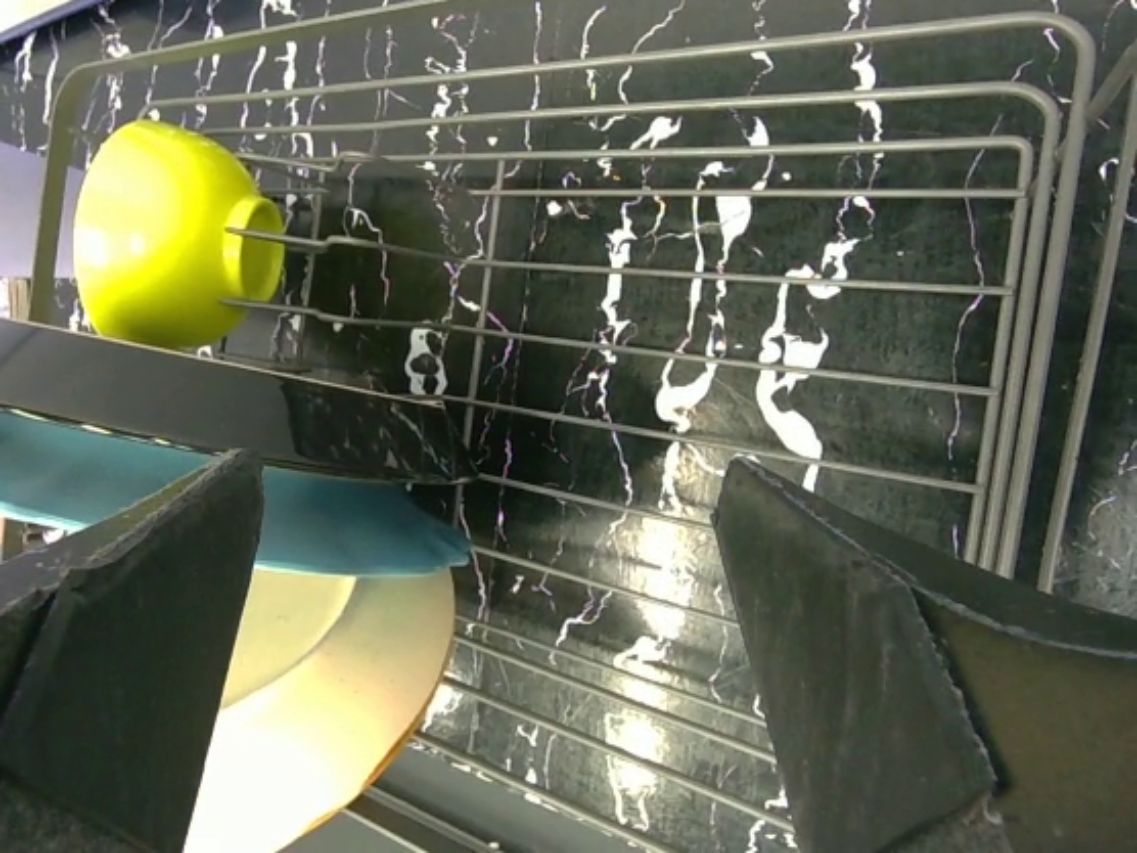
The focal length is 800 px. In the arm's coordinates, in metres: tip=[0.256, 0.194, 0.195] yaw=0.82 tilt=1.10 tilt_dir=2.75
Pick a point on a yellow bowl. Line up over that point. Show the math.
Yellow bowl: pixel (158, 254)
Spot straight below the gripper: (763, 468)
Offset right in the image ≈ -0.214 m
Offset up in the image ≈ 0.092 m
Image right, in the arm's axes = (cos(yaw), sin(yaw)) = (cos(0.82), sin(0.82)) = (0.682, 0.731)
Image up, in the arm's axes = (-sin(yaw), cos(yaw)) = (-0.731, 0.682)
Move = offset right * image right + offset up * image up = -0.214 * (0.682, 0.731) + 0.092 * (-0.731, 0.682) = (-0.213, -0.094) m
Target = tip + move = (0.256, 0.194) + (-0.213, -0.094) = (0.043, 0.100) m
Length of the move = sqrt((-0.213)^2 + (-0.094)^2) = 0.233 m
Lined up before moving (within 0.02 m)? 0.233 >= 0.02, so no
